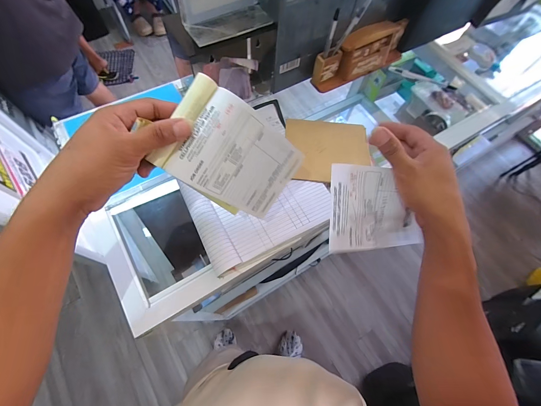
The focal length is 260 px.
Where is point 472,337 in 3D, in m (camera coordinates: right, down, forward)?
(0.227, 0.151, 0.290)

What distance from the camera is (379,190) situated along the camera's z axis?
0.33m

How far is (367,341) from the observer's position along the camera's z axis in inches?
50.16

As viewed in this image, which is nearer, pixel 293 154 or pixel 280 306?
pixel 293 154

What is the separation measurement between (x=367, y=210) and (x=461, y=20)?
1.964 feet

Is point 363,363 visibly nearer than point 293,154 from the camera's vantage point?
No

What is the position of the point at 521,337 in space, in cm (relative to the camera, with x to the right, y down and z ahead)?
(90.7, 48.5, 92.8)

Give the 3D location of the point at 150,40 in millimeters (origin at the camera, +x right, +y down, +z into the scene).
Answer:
(-895, -1218, 1925)

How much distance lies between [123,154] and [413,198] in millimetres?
312

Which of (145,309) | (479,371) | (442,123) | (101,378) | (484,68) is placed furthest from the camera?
(101,378)

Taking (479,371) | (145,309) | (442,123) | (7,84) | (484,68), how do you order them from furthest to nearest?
1. (7,84)
2. (442,123)
3. (484,68)
4. (145,309)
5. (479,371)

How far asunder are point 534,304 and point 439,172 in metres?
1.20

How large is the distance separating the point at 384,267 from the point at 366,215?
48.42 inches

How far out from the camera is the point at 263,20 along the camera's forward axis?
0.40 meters

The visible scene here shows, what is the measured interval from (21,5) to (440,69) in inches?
47.76

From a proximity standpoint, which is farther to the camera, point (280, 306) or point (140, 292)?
point (280, 306)

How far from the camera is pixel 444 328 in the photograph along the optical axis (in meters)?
0.31

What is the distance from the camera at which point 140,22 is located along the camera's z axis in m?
1.82

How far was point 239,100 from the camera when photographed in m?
0.27

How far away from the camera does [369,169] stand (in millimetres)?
319

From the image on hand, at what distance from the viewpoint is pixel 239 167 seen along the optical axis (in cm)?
29.8

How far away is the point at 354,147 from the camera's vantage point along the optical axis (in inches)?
19.17

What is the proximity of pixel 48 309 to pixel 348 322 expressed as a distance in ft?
4.37
